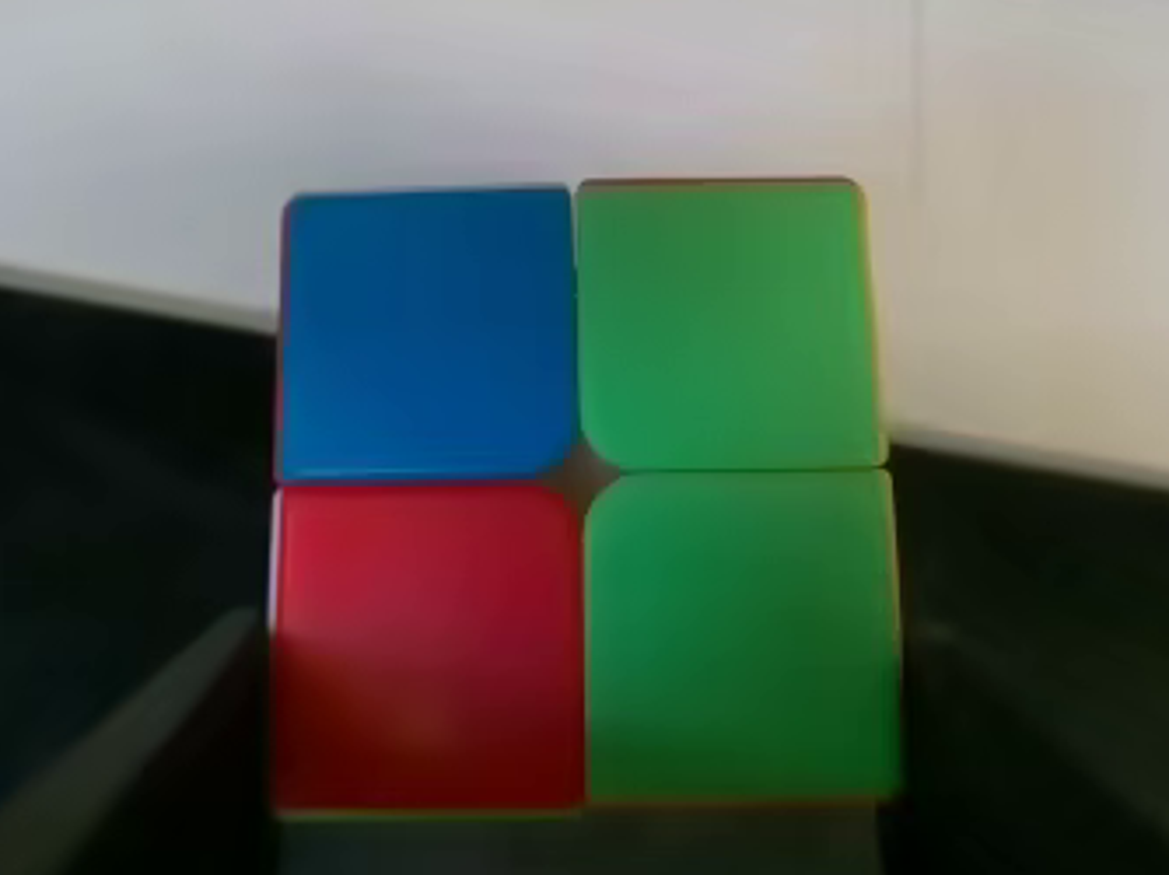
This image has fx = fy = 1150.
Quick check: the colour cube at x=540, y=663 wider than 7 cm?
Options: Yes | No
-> No
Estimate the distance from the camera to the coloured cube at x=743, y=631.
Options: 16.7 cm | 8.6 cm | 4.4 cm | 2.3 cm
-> 8.6 cm
